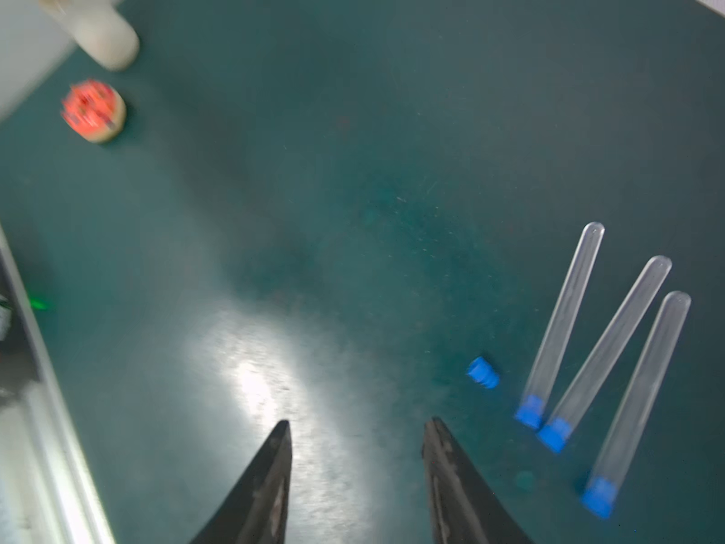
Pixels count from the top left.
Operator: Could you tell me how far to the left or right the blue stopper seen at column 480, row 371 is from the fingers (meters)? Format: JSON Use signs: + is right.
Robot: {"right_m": 0.101}
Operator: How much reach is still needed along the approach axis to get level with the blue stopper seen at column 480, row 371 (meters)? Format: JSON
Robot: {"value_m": 0.124}
